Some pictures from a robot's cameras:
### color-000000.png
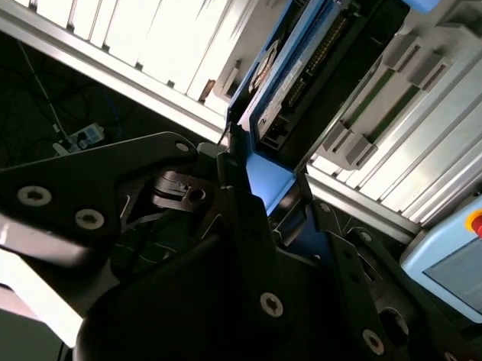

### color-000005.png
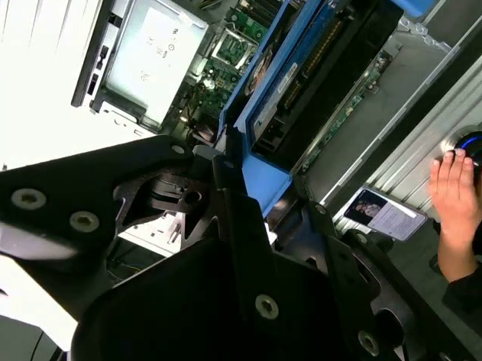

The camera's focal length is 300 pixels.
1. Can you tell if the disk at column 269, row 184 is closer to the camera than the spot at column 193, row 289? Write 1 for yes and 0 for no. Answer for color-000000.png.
0
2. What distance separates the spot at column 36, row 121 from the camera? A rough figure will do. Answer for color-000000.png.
1.25 metres
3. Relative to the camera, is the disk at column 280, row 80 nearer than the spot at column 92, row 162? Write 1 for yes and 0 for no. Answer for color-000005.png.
0
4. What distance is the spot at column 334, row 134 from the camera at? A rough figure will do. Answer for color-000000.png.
0.36 metres
